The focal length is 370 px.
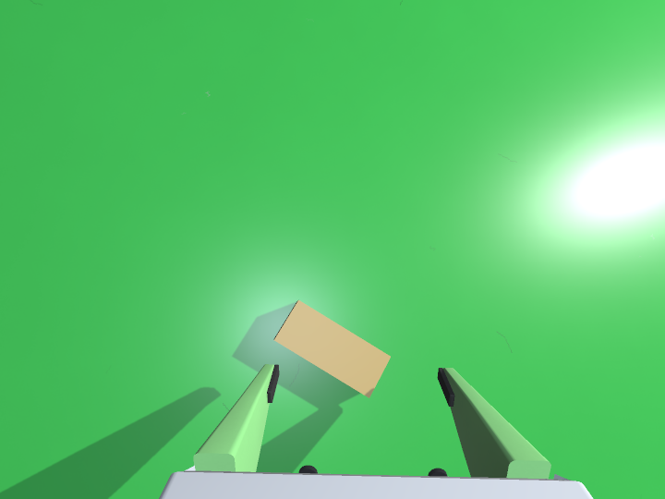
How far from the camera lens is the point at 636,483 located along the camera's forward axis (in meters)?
0.208

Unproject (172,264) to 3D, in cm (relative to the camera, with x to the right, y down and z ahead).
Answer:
(-8.2, 0.8, 19.2)

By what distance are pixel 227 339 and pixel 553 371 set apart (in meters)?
0.183

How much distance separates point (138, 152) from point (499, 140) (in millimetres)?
214

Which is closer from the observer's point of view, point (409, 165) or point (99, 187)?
point (99, 187)

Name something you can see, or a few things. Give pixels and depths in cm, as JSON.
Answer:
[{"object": "block", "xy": [332, 348], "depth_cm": 18.2}]

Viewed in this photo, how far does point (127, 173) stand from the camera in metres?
0.197

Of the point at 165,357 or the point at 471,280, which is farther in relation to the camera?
the point at 471,280

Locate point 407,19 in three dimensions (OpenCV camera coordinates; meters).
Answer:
(0.049, -0.150, 0.244)

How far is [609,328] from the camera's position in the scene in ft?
0.735

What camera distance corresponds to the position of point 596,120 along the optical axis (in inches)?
9.94

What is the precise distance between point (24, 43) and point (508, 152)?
11.19 inches

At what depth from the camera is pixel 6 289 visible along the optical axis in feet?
0.585

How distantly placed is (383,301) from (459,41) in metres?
0.180

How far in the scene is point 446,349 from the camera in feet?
0.676

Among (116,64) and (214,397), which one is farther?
(116,64)

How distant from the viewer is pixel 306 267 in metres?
0.203

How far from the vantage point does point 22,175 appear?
189 millimetres
